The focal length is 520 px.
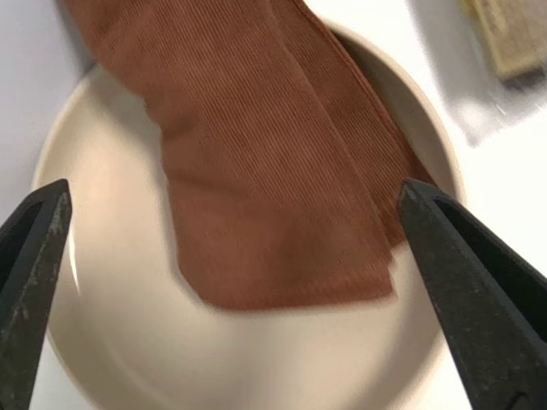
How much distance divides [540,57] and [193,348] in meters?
0.201

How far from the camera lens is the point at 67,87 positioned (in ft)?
0.915

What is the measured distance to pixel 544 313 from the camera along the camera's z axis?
9.2 centimetres

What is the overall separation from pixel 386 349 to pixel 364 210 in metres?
0.061

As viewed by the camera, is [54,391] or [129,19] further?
[54,391]

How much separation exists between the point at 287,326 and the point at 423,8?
16.1 centimetres

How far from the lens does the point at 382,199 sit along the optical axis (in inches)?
9.47

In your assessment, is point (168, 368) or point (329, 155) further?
point (168, 368)

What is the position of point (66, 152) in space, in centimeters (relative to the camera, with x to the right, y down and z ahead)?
(-11.9, -3.0, 28.6)

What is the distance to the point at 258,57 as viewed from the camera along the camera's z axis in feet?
0.794

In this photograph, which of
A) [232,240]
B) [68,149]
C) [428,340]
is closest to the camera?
[428,340]

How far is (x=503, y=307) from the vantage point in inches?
3.49

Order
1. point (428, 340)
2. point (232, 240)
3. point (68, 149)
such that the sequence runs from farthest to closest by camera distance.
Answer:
point (68, 149)
point (232, 240)
point (428, 340)

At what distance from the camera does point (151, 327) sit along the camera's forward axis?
278 millimetres

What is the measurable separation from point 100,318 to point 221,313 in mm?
73

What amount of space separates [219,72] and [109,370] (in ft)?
0.544

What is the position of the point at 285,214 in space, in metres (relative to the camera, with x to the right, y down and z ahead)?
(0.005, 0.004, 0.243)

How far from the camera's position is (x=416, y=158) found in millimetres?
234

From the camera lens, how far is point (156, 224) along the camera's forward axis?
28.7cm

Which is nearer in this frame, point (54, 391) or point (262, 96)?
point (262, 96)

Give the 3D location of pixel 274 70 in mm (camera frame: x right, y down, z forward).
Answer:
(0, -61, 241)

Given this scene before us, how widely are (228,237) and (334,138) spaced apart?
6.8 centimetres

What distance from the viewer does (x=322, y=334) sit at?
25.3cm
